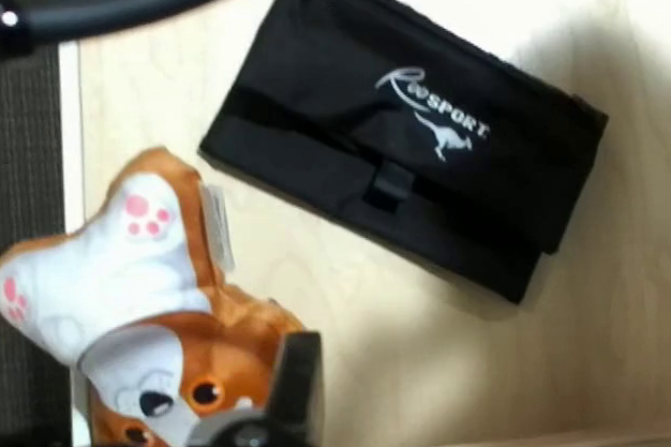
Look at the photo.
[request] What's the black pouch at (381, 121)'s width? Report lengths in cm.
[reply] 9.7
[request] what is distance of the printed white tag at (223, 255) to the camera
Report lengths in cm.
[reply] 33.3
[request] Please tell me the depth of the black pouch at (381, 121) as seen from the camera. Report lengths in cm.
[reply] 35.6
[request] Let me know the length of the black pouch at (381, 121). Report lengths in cm.
[reply] 16.0
